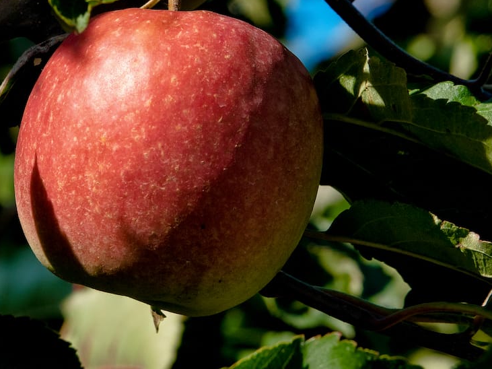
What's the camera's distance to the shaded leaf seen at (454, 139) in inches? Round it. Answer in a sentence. From where the picture was taken, the shaded leaf seen at (454, 139) is about 11 in away.
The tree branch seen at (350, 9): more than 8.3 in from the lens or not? Yes
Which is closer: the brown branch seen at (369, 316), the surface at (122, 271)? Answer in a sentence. From the camera's viewpoint, the closer of the brown branch seen at (369, 316) and the surface at (122, 271) is the surface at (122, 271).
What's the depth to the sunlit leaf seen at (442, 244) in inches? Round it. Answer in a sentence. Looking through the camera, the sunlit leaf seen at (442, 244) is about 12 in away.
